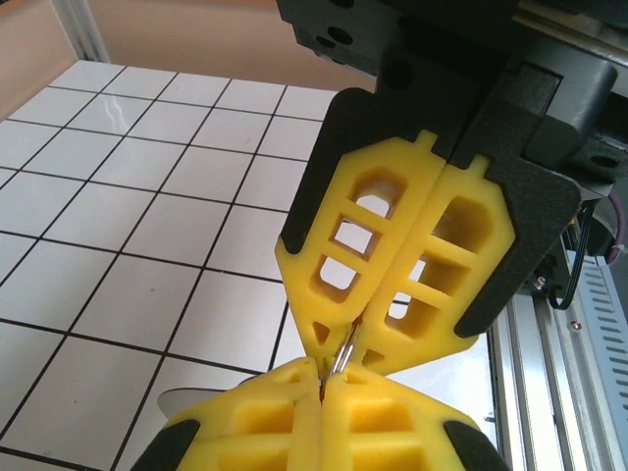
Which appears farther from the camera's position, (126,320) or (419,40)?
(126,320)

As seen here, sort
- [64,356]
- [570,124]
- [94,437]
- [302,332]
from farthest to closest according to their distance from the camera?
[64,356], [94,437], [302,332], [570,124]

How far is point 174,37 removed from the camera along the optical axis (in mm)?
712

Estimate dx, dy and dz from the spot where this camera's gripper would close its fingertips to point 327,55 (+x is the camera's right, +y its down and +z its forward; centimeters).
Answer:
(0.3, -8.7, 1.9)

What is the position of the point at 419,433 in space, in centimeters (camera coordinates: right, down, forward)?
(1.7, 3.1, 6.1)

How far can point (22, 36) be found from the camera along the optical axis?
24.94 inches

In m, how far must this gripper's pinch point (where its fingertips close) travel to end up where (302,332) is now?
0.01

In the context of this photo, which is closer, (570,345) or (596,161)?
(596,161)

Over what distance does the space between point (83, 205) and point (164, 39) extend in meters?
0.41

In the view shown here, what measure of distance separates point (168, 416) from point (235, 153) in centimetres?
35.0

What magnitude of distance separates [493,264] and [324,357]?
0.148ft

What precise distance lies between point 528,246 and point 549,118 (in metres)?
0.03

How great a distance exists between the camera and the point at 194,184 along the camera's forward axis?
50.6cm

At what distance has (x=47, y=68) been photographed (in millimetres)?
683

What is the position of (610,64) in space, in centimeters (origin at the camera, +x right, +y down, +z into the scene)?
(5.4, -3.2, 7.0)

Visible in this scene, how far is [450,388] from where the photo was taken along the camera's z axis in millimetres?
346

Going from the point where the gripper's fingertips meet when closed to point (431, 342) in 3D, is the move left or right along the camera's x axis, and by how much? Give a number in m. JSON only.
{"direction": "right", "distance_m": 0.027}

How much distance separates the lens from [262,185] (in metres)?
0.51

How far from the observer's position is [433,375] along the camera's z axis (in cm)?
35.3

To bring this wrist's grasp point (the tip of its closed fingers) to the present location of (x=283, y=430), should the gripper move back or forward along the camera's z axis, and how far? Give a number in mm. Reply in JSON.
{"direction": "back", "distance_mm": 20}

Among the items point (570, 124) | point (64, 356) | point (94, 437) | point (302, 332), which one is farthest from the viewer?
point (64, 356)

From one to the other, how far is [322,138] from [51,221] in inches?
19.40

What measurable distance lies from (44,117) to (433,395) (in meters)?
0.67

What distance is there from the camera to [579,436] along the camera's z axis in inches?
12.68

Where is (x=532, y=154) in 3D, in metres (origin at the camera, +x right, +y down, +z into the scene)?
(0.043, -0.016, 0.075)

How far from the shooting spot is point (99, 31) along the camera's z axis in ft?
2.41

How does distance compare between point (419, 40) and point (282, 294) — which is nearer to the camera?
point (419, 40)
